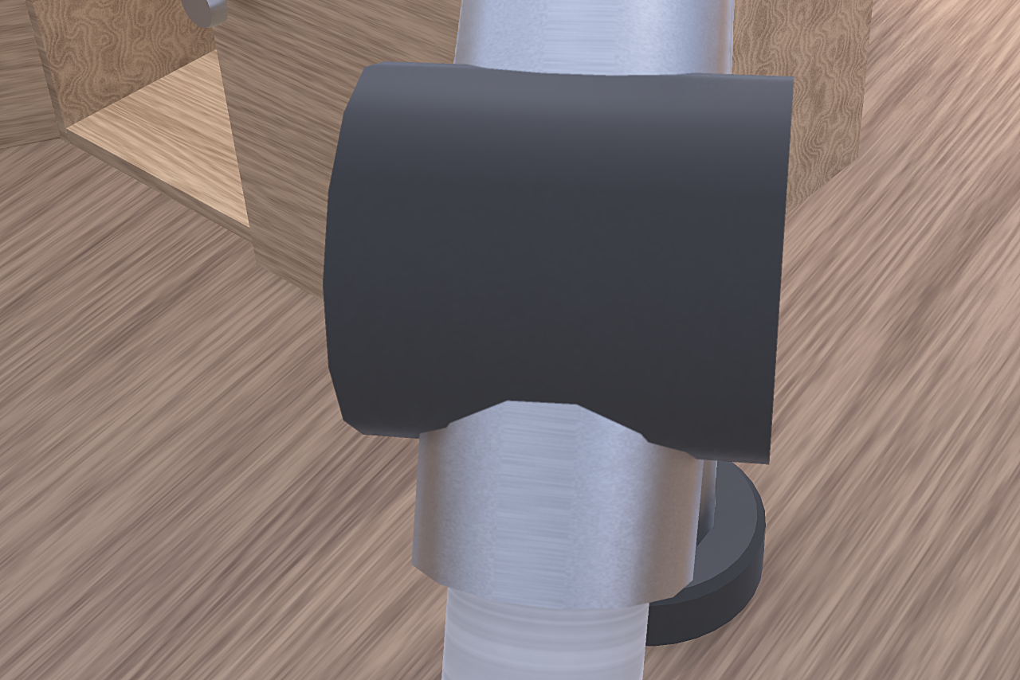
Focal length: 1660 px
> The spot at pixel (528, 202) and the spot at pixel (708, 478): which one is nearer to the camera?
Should be the spot at pixel (528, 202).
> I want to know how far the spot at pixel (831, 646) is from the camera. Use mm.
That's 747 mm.
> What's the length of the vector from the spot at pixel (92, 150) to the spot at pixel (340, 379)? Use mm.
Roughly 795 mm.
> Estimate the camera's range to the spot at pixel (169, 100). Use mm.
Roughly 1124 mm.
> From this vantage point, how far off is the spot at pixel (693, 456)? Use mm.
About 361 mm.
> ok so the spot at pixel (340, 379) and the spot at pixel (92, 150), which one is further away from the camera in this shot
The spot at pixel (92, 150).
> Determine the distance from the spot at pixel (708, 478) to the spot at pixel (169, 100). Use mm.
Roughly 550 mm in a straight line.
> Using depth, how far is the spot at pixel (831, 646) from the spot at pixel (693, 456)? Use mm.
It's about 415 mm.
